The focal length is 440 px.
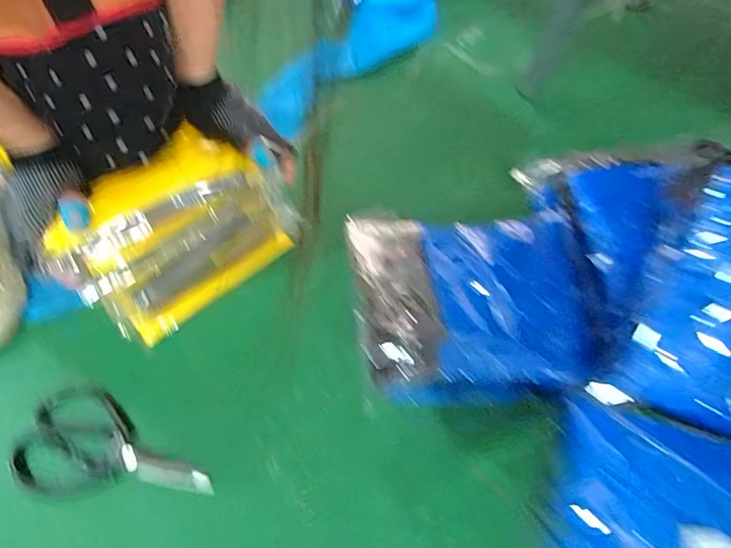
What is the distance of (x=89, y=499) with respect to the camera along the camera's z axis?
1.348 feet

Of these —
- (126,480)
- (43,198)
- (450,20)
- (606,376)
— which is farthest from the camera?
(450,20)

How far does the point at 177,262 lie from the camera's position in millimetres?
485

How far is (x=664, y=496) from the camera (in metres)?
0.382

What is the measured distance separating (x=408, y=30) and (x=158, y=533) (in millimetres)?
844

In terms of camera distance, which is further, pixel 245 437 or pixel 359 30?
pixel 359 30

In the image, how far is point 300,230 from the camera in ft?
1.897

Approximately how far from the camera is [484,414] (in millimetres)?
459

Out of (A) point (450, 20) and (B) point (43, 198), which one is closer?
(B) point (43, 198)

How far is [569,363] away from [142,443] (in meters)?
0.442

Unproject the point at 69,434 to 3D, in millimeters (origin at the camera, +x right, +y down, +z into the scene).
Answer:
(-306, 165, 437)

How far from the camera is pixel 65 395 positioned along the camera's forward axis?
458 millimetres

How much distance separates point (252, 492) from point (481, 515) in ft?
0.713

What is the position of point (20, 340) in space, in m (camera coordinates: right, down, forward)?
(-0.397, 0.076, 0.483)

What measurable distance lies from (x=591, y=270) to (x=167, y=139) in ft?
1.538

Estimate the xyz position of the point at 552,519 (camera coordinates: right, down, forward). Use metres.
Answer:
(0.163, 0.216, 0.403)

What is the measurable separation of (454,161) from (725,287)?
0.375 m

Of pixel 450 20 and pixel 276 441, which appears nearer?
pixel 276 441

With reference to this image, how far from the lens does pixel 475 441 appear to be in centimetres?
45.2

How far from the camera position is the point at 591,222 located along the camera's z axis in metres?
0.536

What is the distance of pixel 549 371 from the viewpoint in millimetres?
462

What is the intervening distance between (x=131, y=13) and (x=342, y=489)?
47.2 cm

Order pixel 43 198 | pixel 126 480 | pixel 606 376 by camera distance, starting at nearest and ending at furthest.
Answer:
pixel 43 198
pixel 126 480
pixel 606 376
